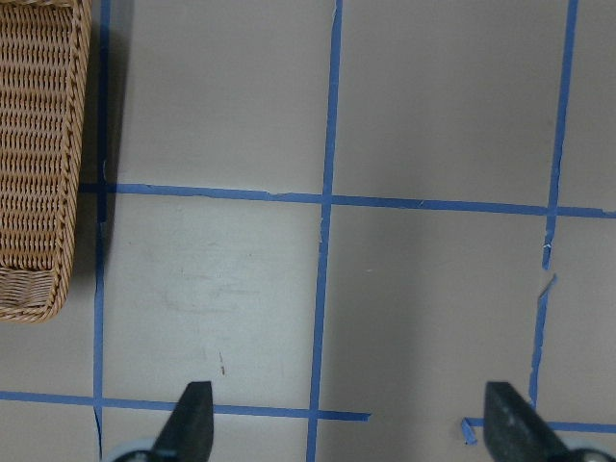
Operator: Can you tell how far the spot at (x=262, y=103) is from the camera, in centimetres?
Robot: approx. 46.5 cm
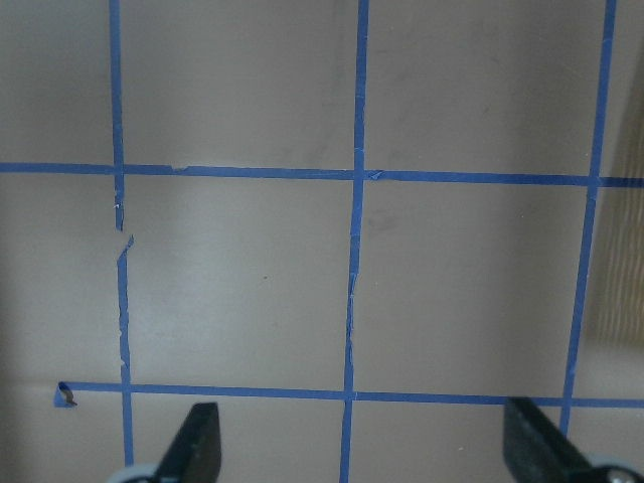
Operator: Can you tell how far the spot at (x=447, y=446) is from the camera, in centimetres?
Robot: approx. 51.8 cm
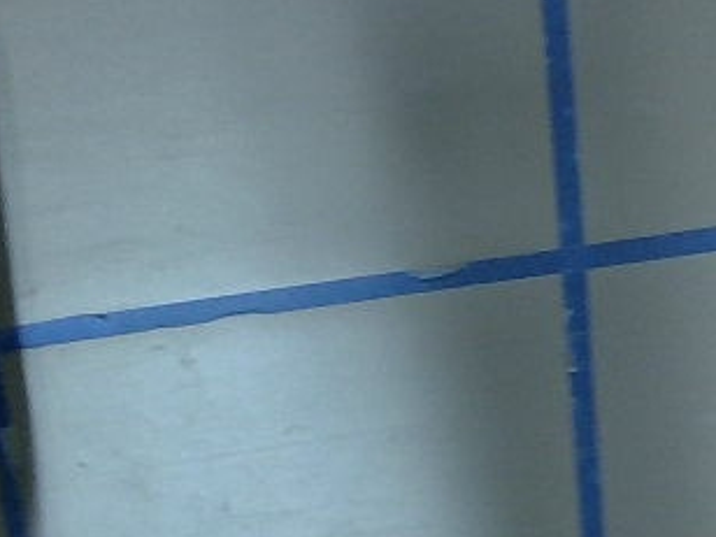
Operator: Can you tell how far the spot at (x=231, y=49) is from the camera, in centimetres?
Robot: approx. 40.9 cm
